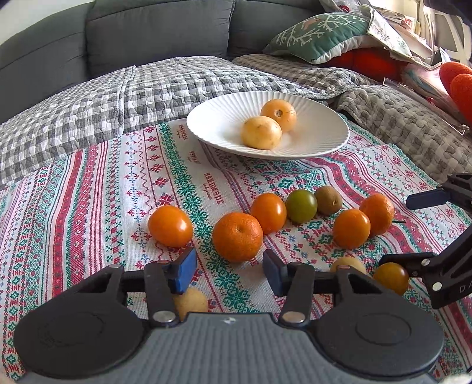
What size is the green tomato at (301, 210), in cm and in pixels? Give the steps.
Real span ≈ 3.1 cm
Opposite edges: (298, 189), (304, 223)
Apparent span = √((304 − 298)² + (223 − 189)²) = 35 px
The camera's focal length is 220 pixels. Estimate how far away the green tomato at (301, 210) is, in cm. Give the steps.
Distance from the camera = focal length × real span / apparent span = 220 × 3.1 / 35 = 19.5 cm
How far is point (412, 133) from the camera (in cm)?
26.4
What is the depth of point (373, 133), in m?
0.329
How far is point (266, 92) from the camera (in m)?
0.344
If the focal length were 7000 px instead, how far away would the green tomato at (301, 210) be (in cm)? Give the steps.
Distance from the camera = focal length × real span / apparent span = 7000 × 3.1 / 35 = 620.0 cm
